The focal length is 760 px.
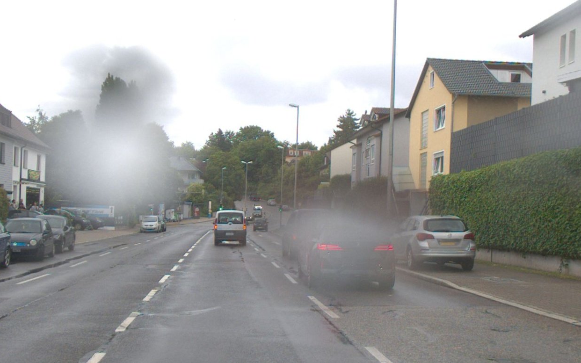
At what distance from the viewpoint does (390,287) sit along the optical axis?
1595 centimetres

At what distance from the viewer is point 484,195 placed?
25487mm

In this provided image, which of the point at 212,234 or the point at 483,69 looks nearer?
the point at 212,234

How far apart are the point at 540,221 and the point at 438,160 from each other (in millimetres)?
30225

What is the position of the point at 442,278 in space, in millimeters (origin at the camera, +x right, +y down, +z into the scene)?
(3690, 2256, 18558)

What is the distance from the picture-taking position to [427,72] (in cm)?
5331

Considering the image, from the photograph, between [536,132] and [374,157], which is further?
[374,157]

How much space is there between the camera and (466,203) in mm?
27314

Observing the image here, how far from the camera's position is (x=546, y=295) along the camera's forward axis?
14.8 metres

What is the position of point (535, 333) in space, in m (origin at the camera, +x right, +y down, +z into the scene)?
(3.33, 1.98, 10.48)

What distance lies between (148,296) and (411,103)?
44540 millimetres

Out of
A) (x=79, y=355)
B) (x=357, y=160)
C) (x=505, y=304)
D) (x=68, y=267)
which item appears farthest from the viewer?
(x=357, y=160)

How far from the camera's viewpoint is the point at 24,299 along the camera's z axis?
44.8ft

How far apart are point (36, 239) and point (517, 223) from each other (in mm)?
15424

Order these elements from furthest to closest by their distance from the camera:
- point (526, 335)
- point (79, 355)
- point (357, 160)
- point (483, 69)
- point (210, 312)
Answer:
point (357, 160), point (483, 69), point (210, 312), point (526, 335), point (79, 355)

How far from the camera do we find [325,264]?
1549 centimetres

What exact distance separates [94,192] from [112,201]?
2221 mm

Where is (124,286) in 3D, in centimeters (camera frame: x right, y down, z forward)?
(-374, 226, 1677)

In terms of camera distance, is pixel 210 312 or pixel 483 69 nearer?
pixel 210 312

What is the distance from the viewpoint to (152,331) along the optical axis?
9.99 meters

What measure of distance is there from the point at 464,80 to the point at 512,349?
4171cm

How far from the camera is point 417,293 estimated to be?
1569 centimetres

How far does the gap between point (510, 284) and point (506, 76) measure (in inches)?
1482
